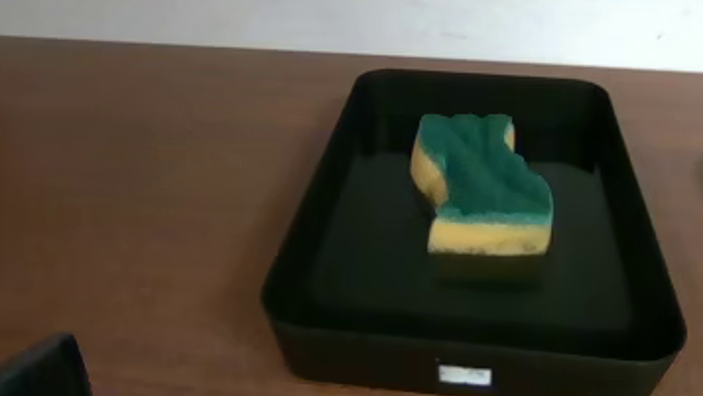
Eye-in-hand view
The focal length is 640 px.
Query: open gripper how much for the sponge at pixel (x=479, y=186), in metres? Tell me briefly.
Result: Edge to edge, the sponge at pixel (x=479, y=186) spans 0.084 m.
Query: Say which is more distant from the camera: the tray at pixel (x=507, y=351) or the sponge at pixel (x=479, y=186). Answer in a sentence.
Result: Comparing how far the tray at pixel (x=507, y=351) and the sponge at pixel (x=479, y=186) are from the camera, the farther is the sponge.
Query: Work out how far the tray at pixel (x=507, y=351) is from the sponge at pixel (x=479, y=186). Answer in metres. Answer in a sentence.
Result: The tray at pixel (x=507, y=351) and the sponge at pixel (x=479, y=186) sit about 0.133 m from each other.
